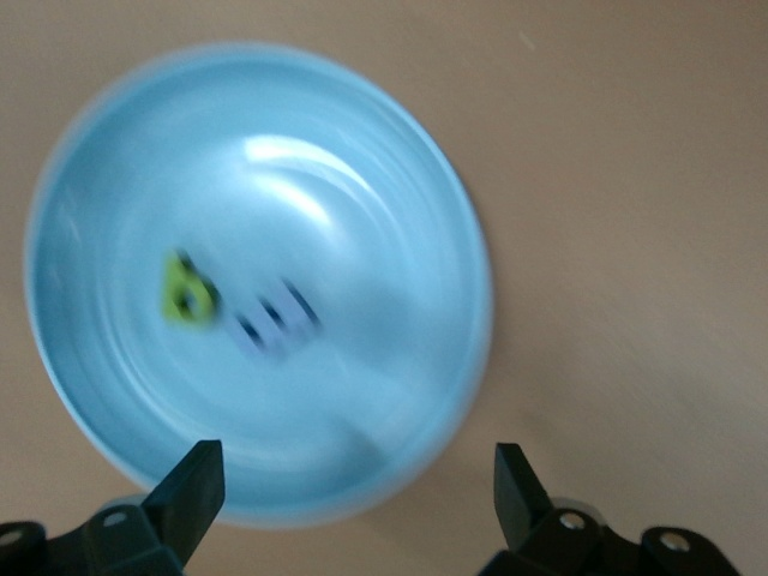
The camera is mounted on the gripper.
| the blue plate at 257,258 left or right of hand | left |
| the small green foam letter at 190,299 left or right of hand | left |
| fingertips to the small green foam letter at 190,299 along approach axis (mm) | 56 |
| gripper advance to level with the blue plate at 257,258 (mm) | 55 |
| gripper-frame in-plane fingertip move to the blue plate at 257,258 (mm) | left: 50, up: 73 |
